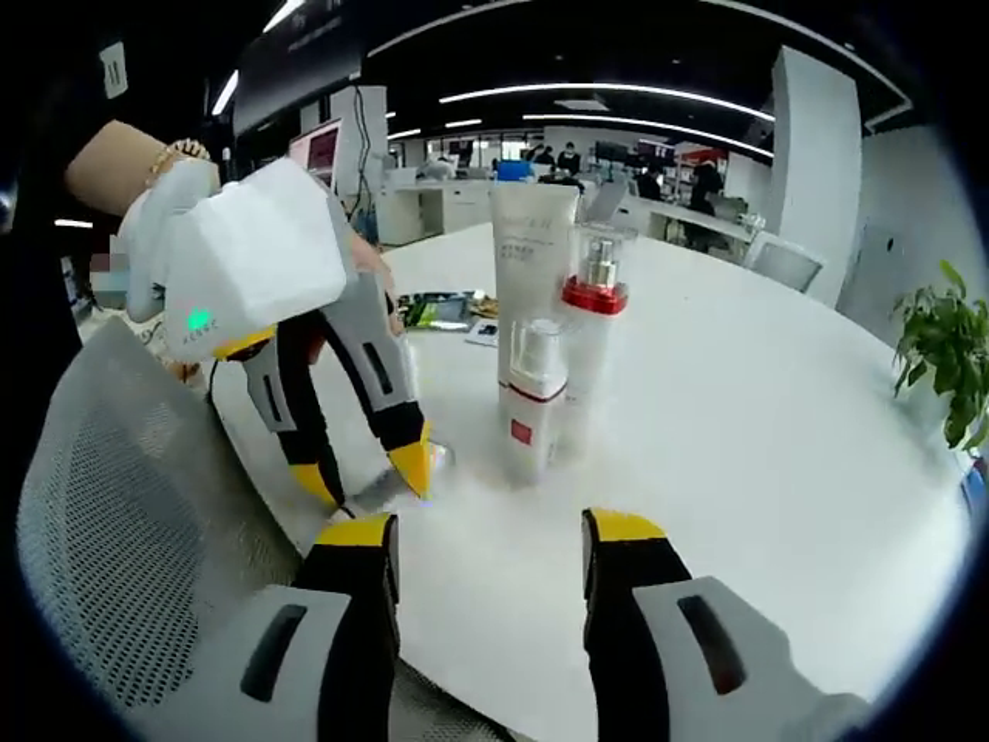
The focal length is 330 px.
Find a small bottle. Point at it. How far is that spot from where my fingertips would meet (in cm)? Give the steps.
Where the fingertips would meet: at (517, 505), depth ≈ 12.8 cm
Small bottle: at (536, 374), depth ≈ 17.2 cm
Forward = object depth - fingertip depth = 17.2 - 12.8 = 4.4 cm
Right of the fingertips ≈ 1.4 cm
Down from the fingertips ≈ -5.4 cm
Straight-line distance = √(forward² + right² + down²) = √(4.4² + 1.4² + (-5.4)²) = 7.1 cm
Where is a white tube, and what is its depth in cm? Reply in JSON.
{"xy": [533, 215], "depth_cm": 18.7}
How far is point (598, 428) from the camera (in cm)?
26.8
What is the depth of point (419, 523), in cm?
19.9
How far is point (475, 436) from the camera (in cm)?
26.6
